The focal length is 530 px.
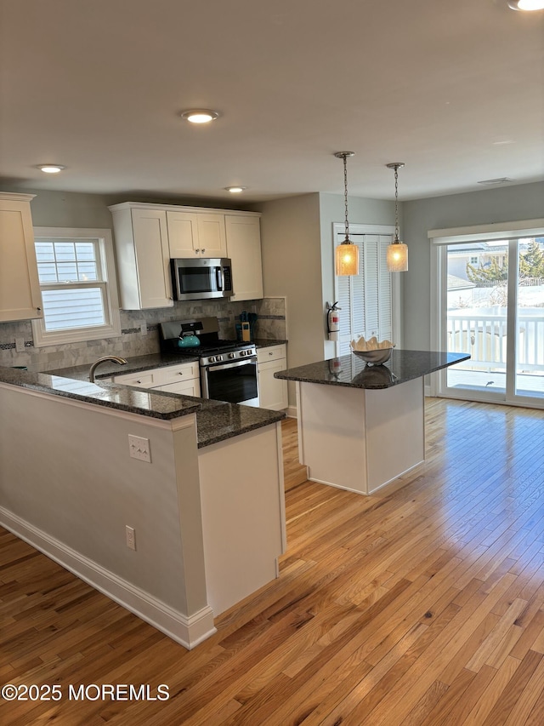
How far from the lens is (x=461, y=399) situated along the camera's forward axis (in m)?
6.53

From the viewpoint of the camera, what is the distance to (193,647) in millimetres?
2320

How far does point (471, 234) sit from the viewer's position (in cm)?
607

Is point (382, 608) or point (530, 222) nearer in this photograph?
point (382, 608)

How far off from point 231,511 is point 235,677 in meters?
0.69

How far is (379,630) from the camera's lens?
2391mm

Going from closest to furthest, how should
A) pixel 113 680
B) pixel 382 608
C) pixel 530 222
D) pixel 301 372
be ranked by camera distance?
1. pixel 113 680
2. pixel 382 608
3. pixel 301 372
4. pixel 530 222

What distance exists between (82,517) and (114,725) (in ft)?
3.67

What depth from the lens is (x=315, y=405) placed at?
158 inches

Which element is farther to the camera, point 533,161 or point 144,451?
point 533,161

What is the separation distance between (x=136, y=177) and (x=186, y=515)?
9.50 feet

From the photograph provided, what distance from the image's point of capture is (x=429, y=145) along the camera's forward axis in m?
3.54

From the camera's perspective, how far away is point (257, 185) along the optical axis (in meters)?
4.84

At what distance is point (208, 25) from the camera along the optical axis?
5.67 feet

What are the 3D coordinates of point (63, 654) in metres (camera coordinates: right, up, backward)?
(-0.91, -1.27, -2.32)

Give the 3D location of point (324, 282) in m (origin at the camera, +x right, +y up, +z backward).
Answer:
(0.54, 0.84, -5.52)

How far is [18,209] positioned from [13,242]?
25 cm

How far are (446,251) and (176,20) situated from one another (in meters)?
5.33

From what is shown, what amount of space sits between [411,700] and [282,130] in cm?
281

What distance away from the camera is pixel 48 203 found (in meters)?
4.56

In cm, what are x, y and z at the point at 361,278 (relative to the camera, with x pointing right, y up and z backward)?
(103, 96, -610)

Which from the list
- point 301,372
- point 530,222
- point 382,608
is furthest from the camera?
point 530,222
